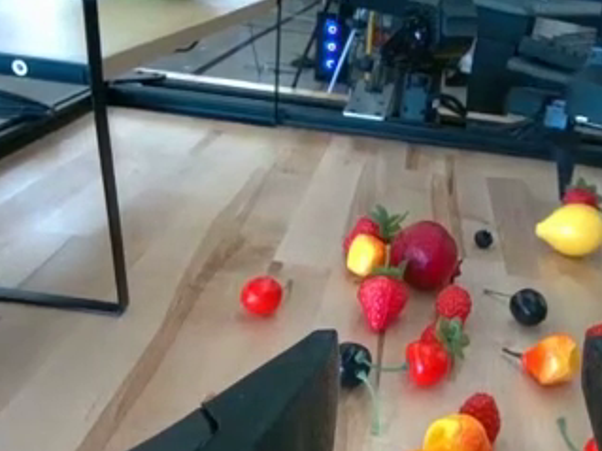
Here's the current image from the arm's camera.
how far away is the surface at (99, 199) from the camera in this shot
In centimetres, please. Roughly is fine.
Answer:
54 centimetres
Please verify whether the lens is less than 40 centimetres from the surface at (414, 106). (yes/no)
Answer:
no
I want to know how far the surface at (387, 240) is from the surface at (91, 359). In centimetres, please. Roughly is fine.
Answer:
23 centimetres
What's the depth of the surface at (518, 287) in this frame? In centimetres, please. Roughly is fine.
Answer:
45 centimetres
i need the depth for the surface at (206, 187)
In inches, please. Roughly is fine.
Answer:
22 inches
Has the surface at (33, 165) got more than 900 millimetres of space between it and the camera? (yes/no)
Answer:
no
